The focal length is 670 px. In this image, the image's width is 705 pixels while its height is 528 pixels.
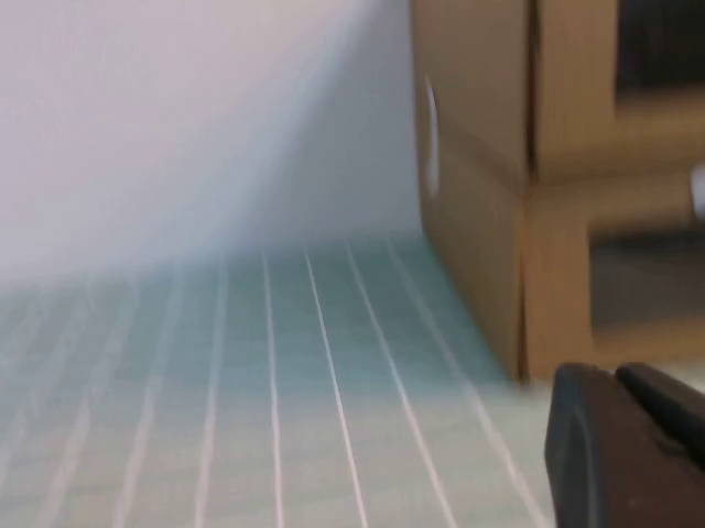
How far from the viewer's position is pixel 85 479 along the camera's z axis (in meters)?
0.410

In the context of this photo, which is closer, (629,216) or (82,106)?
(629,216)

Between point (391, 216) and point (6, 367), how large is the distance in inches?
15.21

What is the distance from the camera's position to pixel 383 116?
0.670 metres

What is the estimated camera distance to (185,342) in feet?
1.830

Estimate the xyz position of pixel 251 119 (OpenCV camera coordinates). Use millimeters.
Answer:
(-101, -148, 654)

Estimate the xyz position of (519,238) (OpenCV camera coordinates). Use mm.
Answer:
(102, -20, 415)

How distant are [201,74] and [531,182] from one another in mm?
368

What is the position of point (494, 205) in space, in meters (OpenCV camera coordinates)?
(0.093, -0.044, 0.448)

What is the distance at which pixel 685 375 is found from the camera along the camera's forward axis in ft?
1.434

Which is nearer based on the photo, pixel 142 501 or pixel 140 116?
pixel 142 501

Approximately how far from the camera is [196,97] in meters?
0.639

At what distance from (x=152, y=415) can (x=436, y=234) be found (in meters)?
0.304

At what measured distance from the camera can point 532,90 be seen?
367 millimetres

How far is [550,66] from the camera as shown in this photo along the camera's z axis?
0.357 meters

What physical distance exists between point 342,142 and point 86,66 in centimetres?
24.6

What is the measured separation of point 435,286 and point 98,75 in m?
0.364

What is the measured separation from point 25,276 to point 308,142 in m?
0.321

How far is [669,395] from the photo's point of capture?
10.2 cm

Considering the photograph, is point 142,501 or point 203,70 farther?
point 203,70

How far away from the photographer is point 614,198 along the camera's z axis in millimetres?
401
